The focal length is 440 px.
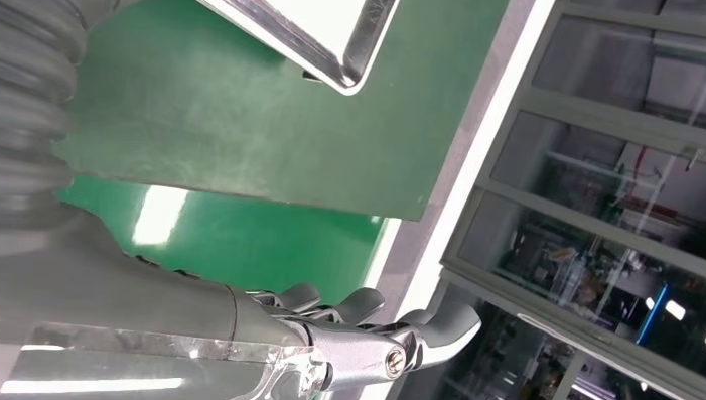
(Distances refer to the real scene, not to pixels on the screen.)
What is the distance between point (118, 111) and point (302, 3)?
14.2 cm

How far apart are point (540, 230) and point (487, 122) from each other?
2.272 ft

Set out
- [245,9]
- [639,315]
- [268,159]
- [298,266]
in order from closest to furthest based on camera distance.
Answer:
[245,9]
[268,159]
[298,266]
[639,315]

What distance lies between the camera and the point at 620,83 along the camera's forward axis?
2270mm

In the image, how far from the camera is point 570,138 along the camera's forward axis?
94.19 inches

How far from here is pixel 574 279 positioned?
7.654 ft

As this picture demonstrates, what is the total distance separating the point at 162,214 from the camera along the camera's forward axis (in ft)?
1.309

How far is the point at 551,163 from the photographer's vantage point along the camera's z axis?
2430 millimetres

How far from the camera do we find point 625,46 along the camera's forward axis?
2.272 meters

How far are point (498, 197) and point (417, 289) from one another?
2.366 feet

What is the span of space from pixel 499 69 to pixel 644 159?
0.886 m

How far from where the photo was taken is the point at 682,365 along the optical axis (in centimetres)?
203.6

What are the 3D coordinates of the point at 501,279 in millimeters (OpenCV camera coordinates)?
(854, 459, 2465)

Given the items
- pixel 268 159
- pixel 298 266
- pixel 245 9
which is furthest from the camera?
pixel 298 266

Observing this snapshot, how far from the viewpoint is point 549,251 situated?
2.415 metres

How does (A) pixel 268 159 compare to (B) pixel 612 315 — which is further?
(B) pixel 612 315

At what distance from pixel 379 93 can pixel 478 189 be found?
2.193 m

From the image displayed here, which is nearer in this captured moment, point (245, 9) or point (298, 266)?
point (245, 9)

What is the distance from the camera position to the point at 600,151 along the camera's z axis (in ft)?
7.602

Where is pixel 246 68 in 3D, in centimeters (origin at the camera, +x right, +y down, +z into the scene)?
(-8.7, -10.7, 35.9)

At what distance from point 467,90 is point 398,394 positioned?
2388mm

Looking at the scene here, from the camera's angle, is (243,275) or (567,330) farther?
(567,330)

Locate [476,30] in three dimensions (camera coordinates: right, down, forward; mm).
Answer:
(178, -241, 622)
